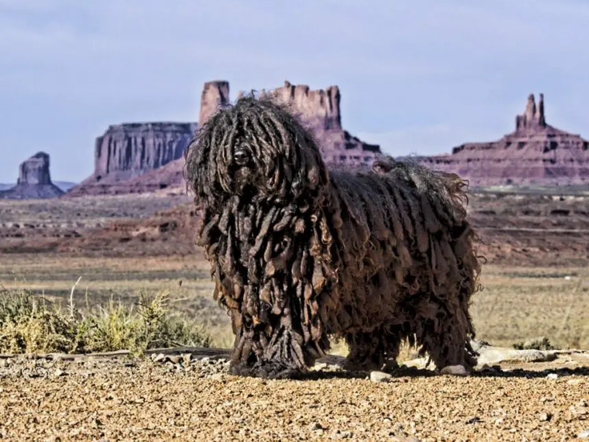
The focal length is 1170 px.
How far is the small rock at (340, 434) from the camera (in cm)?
821.9
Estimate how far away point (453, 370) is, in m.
11.820
